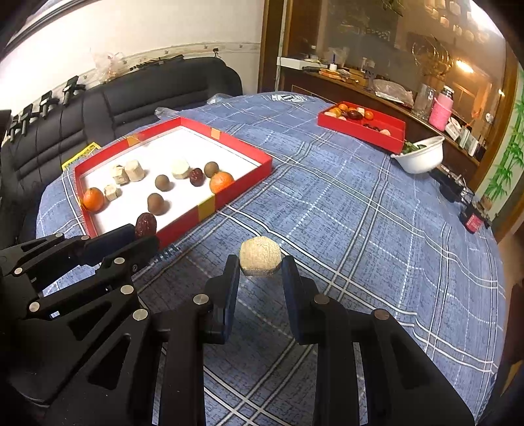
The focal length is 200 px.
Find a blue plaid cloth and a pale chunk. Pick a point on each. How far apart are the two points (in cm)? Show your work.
Blue plaid cloth: at (375, 234), depth ~ 23.9 cm
Pale chunk: at (261, 256), depth ~ 11.7 cm
Difference across the image ~ 15.6 cm
Depth difference = 23.9 - 11.7 = 12.2 cm
Straight-line distance = sqrt(difference across the image**2 + depth difference**2) = sqrt(15.6**2 + 12.2**2) = 19.8 cm
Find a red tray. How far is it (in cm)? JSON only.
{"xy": [353, 127], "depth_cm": 42.5}
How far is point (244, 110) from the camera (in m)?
0.495
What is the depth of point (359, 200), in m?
0.284
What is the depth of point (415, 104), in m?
0.555
